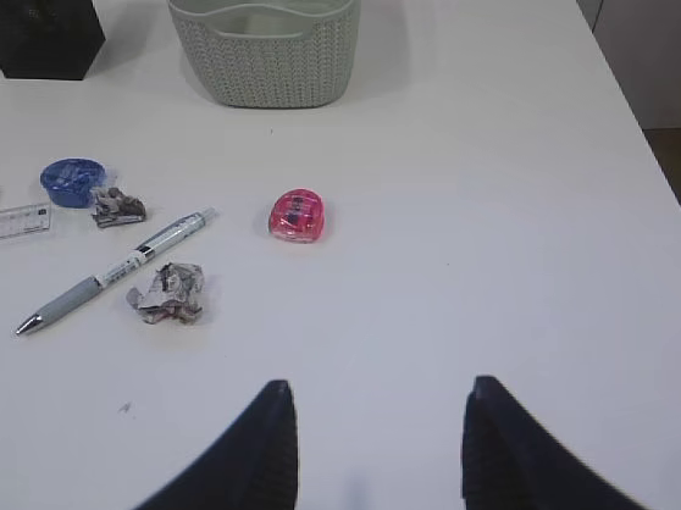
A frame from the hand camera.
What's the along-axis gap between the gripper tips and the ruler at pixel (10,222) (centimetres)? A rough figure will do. 31 cm
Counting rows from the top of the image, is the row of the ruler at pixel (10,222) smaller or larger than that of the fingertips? Smaller
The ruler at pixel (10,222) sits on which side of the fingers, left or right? Left
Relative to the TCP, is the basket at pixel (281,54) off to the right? No
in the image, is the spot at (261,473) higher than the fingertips No
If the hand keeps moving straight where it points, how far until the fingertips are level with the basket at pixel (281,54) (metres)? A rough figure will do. 0.40 m
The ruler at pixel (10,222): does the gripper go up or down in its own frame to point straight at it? Down
